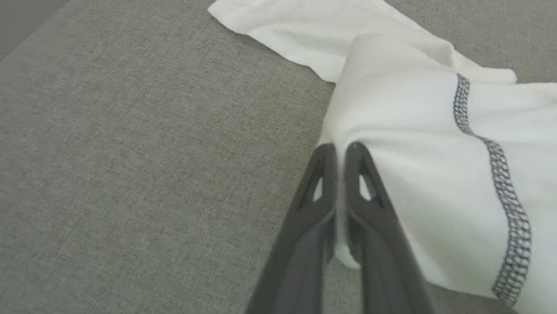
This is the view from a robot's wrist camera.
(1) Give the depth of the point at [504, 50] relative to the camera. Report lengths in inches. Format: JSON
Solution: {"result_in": 9.7}
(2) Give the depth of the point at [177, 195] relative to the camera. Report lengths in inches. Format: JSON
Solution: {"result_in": 7.9}
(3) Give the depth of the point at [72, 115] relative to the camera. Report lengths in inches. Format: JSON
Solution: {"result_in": 8.9}
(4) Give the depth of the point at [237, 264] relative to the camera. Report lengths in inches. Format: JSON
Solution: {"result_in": 7.3}
